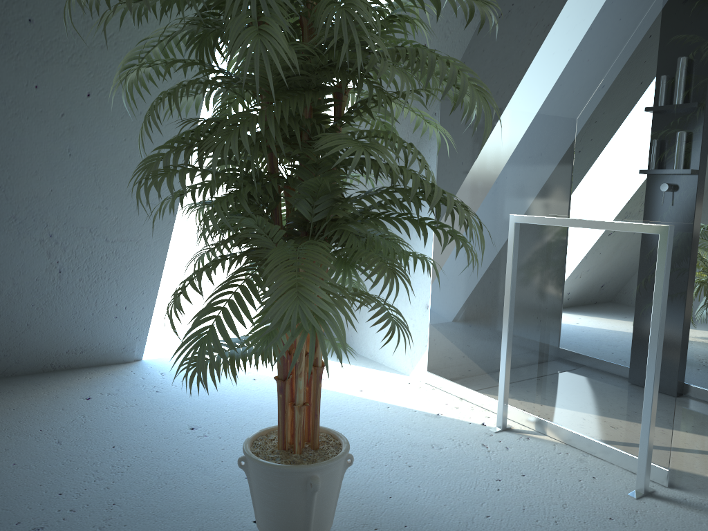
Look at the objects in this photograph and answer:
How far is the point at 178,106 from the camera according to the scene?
1365 mm

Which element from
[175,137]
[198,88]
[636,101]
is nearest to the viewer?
[175,137]

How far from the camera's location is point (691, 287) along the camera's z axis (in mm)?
2890

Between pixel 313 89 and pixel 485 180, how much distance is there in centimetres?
124

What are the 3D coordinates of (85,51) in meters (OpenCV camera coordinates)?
(-0.88, -0.70, 2.01)

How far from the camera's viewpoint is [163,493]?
6.14 ft

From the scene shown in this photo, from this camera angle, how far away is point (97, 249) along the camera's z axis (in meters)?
2.61

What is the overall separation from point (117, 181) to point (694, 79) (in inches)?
81.2

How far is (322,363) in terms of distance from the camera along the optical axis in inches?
64.0

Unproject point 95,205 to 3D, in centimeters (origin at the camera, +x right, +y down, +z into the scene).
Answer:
(-103, -24, 245)

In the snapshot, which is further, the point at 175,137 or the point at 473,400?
the point at 473,400

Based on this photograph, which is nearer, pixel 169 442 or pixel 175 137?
pixel 175 137

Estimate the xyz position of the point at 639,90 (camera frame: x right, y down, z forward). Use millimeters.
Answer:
(947, -580, 2037)

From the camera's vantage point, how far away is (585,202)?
222 centimetres

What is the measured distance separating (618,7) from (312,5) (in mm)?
1210

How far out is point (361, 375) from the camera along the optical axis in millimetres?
3108

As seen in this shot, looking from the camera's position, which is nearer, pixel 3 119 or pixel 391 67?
pixel 391 67

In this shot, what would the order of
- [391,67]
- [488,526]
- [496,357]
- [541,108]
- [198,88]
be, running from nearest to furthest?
[391,67]
[198,88]
[488,526]
[541,108]
[496,357]

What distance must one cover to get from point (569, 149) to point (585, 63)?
307mm

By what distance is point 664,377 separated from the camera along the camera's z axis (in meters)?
2.01

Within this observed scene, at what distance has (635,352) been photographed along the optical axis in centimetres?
209

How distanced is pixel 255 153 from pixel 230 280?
0.31 metres

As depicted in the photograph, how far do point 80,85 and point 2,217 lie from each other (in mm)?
625
